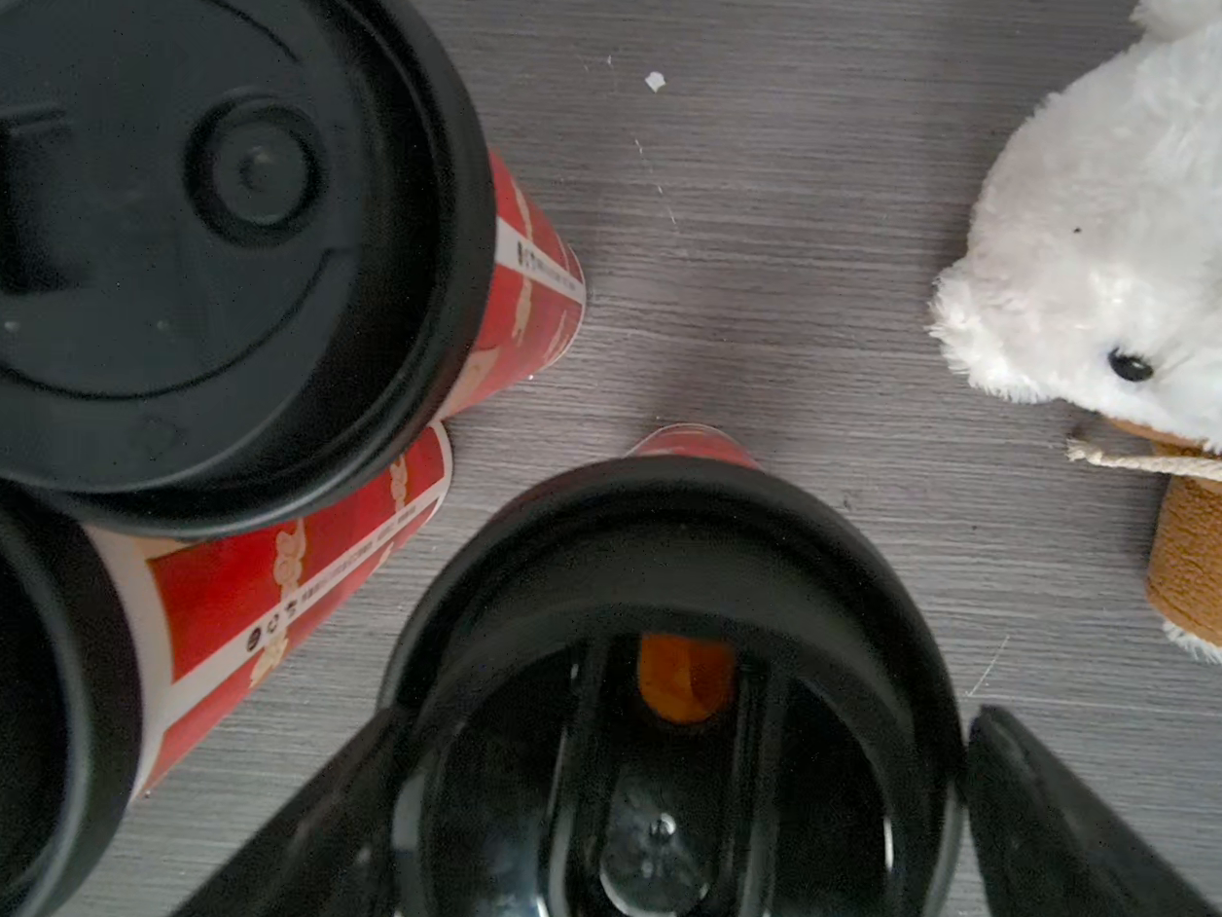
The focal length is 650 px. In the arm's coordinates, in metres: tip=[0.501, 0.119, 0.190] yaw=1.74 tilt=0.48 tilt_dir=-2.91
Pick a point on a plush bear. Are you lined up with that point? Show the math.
Plush bear: pixel (1218, 232)
Where the gripper would land: (720, 506)
Gap right in the image ~ 0.128 m
Gap up in the image ~ 0.084 m
Image right, in the arm's axes = (cos(yaw), sin(yaw)) = (cos(1.74), sin(1.74)) = (-0.168, 0.986)
Image up, in the arm's axes = (-sin(yaw), cos(yaw)) = (-0.986, -0.168)
Move = gap right * image right + gap up * image up = 0.128 * (-0.168, 0.986) + 0.084 * (-0.986, -0.168) = (-0.104, 0.112) m
Goal = tip + move = (0.501, 0.119) + (-0.104, 0.112) = (0.397, 0.231) m
Length of the move = sqrt((-0.104)**2 + 0.112**2) = 0.153 m
Lined up (within 0.02 m)? 0.153 >= 0.02, so no
